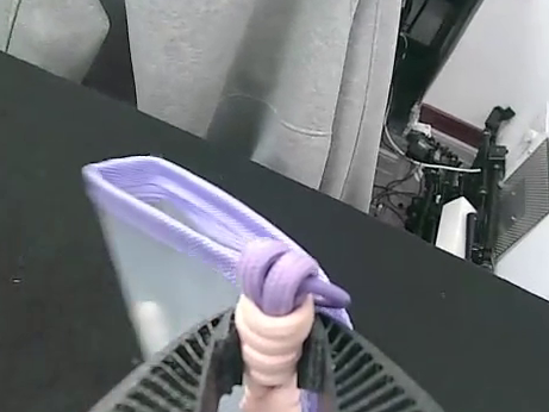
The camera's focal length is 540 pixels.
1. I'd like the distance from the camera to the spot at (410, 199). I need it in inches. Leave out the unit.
62.0
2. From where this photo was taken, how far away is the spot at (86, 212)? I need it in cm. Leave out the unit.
46.7
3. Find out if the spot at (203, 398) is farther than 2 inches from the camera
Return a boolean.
true
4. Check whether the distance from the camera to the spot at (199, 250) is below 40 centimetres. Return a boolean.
true
